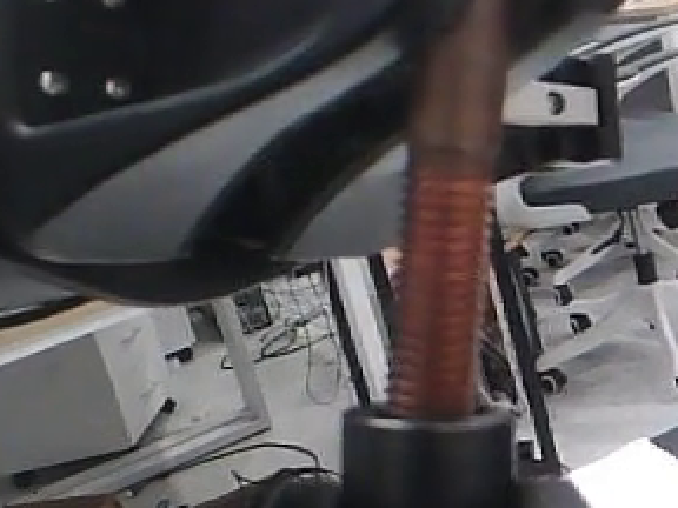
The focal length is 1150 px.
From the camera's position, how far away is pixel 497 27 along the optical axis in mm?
103

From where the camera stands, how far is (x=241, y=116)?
12.2 centimetres

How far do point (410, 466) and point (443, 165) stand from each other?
1.10 inches

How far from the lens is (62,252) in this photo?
148 mm

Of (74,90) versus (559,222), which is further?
(559,222)

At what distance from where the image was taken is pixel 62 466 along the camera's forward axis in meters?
2.988

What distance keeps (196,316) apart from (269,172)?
337.7 centimetres

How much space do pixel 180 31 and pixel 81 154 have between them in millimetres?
18

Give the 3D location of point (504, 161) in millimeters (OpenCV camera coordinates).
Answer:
(29, -16, 197)

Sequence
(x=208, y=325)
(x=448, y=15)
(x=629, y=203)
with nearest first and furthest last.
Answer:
(x=448, y=15) → (x=629, y=203) → (x=208, y=325)

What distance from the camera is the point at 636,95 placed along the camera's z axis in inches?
126.28

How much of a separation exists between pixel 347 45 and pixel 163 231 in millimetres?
47

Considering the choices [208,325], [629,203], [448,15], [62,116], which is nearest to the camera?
[448,15]

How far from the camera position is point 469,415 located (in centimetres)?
11.0

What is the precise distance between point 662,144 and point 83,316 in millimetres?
1419

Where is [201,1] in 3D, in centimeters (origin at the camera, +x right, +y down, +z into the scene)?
(-1.6, -2.9, 13.3)

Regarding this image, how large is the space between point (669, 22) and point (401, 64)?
3.237 metres

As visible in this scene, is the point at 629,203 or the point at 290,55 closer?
the point at 290,55

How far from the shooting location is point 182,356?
349.3 centimetres

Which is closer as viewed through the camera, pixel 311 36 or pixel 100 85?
pixel 311 36

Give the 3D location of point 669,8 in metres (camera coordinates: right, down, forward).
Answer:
(0.921, -0.686, 3.156)

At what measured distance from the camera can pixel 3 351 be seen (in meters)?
1.662

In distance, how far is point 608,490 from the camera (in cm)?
76.3
